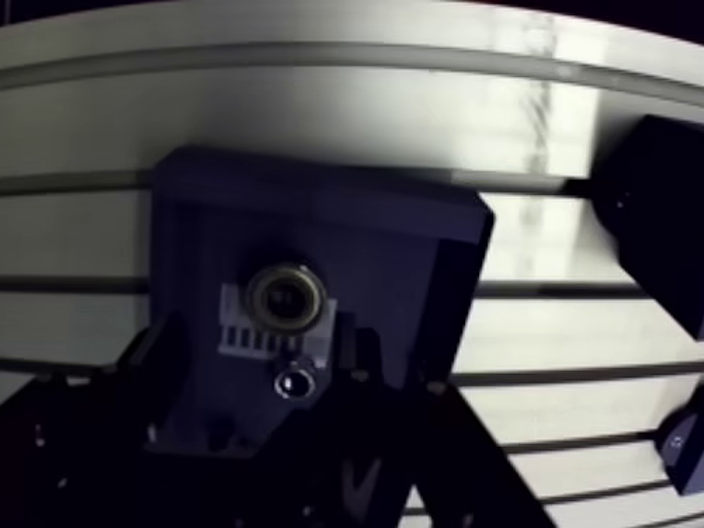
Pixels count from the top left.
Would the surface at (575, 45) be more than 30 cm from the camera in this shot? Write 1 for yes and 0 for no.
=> 0
